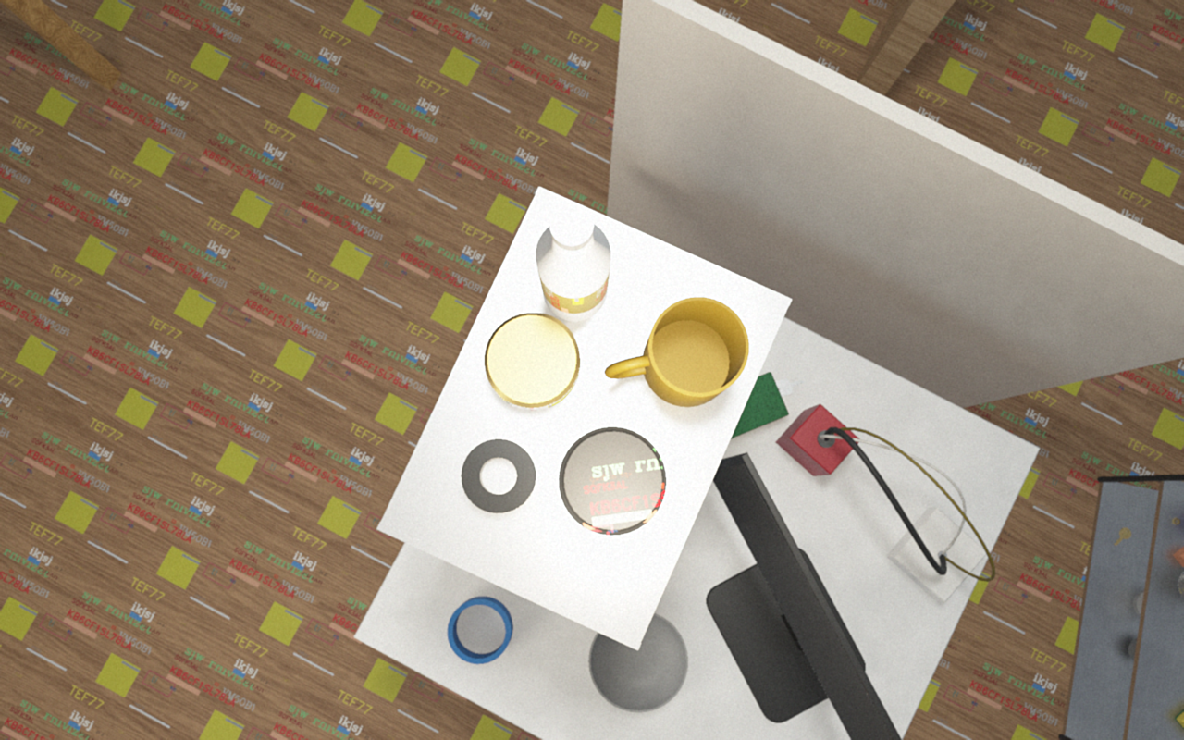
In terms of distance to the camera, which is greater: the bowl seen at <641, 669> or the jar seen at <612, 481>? The bowl
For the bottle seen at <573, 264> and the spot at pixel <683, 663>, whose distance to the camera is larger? The spot at pixel <683, 663>
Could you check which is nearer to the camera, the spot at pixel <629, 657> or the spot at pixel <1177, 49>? The spot at pixel <629, 657>
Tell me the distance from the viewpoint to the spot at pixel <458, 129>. 8.2 feet
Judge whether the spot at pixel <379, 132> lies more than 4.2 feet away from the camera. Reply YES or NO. YES
